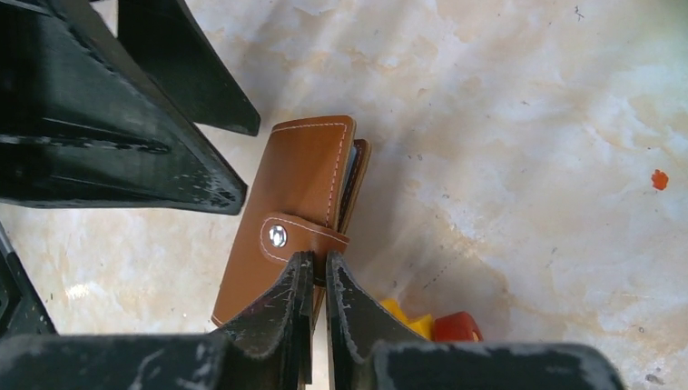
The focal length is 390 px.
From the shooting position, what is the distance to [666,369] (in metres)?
0.140

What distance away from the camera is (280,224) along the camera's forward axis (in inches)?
6.32

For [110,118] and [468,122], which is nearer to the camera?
[110,118]

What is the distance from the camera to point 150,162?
0.137 meters

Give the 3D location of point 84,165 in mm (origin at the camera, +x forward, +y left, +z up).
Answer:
(134, 92, 11)

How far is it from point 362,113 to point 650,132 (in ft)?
0.391

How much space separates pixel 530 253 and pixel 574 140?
0.048 metres

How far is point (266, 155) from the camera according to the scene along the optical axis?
193 mm

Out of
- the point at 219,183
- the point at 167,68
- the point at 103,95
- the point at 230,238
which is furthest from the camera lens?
the point at 230,238

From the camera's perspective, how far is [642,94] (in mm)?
152

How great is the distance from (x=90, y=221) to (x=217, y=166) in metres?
0.221

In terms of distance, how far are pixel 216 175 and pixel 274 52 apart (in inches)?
4.66

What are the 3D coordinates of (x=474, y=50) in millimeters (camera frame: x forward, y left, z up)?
(182, -59, 65)

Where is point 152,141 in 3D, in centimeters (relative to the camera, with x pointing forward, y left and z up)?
(13.3, 6.6, 1.9)

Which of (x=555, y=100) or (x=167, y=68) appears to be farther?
(x=167, y=68)

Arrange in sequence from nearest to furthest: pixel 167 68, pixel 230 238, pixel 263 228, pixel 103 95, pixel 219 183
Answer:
pixel 103 95, pixel 219 183, pixel 263 228, pixel 167 68, pixel 230 238

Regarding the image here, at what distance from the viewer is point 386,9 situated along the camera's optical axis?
204 mm

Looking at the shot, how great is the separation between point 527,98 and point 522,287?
0.079m

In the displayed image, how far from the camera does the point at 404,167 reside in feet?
0.625

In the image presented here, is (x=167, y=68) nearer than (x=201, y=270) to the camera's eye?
Yes

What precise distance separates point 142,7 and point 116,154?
91 mm

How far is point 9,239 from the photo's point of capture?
1.163ft

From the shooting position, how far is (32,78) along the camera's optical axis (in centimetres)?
11.6
